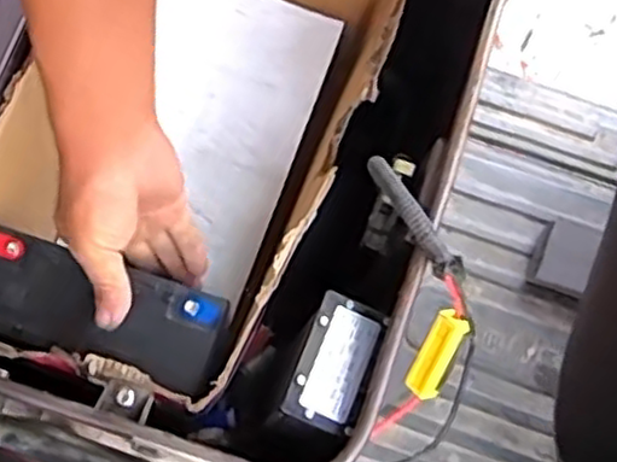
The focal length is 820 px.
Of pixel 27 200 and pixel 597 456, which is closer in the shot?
pixel 597 456

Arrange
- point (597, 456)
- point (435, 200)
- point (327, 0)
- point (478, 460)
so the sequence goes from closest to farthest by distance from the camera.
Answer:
point (597, 456)
point (435, 200)
point (327, 0)
point (478, 460)

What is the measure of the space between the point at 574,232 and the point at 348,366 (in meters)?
0.402

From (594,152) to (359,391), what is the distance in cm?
46.2

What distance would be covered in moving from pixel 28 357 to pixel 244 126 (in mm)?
282

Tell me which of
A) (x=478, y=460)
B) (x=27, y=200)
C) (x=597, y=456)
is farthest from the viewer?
(x=478, y=460)

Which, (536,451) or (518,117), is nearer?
(536,451)

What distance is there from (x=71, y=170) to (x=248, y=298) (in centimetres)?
26.2

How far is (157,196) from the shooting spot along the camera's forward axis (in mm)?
506

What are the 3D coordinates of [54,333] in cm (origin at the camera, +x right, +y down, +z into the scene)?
(-16.3, 6.6, 51.3)

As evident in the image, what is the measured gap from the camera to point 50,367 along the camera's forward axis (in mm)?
502

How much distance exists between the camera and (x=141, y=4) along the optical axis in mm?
421

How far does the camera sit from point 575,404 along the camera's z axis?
0.797 feet

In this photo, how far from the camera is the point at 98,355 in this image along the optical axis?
49.8 cm

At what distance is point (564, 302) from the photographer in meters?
0.796

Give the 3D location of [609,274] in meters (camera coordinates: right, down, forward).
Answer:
(0.092, 0.014, 0.262)

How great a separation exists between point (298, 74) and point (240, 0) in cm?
7.5

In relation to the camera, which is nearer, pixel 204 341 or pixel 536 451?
pixel 204 341

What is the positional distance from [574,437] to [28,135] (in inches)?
17.24

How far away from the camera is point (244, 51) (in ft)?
2.232

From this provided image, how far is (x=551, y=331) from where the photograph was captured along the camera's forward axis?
2.583 ft

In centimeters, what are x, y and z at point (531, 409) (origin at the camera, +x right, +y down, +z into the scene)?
(20.5, 16.6, 77.4)

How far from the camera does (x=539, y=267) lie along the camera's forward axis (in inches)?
31.37
